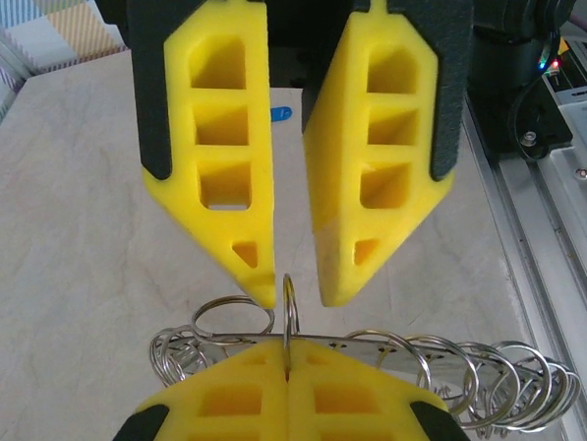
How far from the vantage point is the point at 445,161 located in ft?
0.268

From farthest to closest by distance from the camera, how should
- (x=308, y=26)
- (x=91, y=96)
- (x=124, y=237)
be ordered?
1. (x=91, y=96)
2. (x=124, y=237)
3. (x=308, y=26)

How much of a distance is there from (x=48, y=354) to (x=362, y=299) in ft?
1.023

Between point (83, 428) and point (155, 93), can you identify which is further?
point (83, 428)

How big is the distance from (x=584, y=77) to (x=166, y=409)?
18.68 inches

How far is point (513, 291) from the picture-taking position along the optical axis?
29.5cm

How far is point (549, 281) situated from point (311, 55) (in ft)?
0.899

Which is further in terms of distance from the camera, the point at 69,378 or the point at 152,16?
the point at 69,378

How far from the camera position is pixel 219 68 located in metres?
0.078

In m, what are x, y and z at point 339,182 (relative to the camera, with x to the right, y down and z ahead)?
(0.010, -0.008, 0.081)

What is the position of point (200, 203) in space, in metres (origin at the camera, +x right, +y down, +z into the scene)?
(-0.018, -0.003, 0.075)

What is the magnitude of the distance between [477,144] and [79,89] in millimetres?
622

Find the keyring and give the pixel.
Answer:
[288,278]

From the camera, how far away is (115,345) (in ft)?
1.185

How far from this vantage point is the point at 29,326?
40.0cm

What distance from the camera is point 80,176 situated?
1.681 ft

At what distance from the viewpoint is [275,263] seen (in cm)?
36.3

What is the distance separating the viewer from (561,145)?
34.2cm
